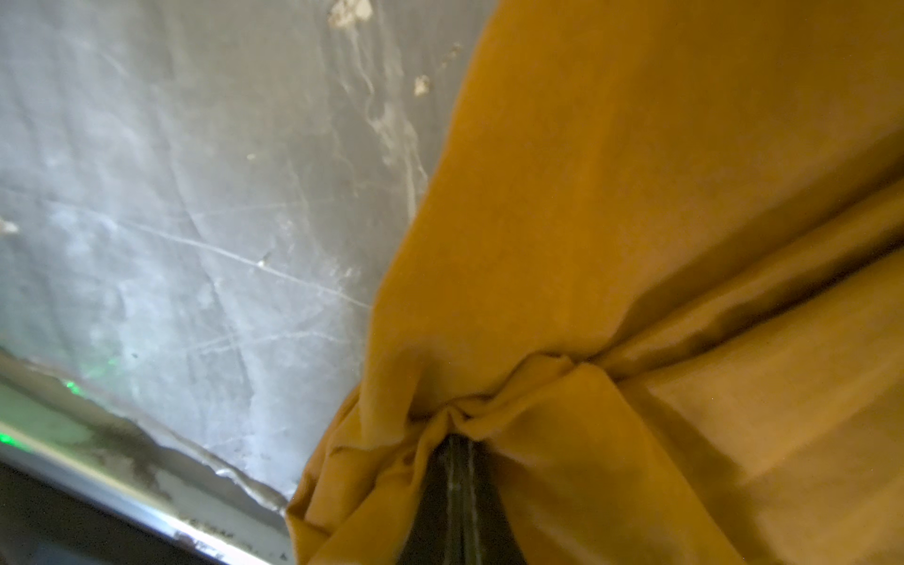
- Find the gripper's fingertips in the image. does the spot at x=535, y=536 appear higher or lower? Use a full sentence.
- The spot at x=535, y=536 is lower in the image.
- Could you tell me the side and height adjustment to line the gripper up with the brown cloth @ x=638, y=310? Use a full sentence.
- Getting the TCP in line with the brown cloth takes 4.3 cm right and 4.8 cm up.
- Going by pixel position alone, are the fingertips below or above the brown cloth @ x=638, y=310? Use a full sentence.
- The fingertips appear below the brown cloth @ x=638, y=310 in the photo.
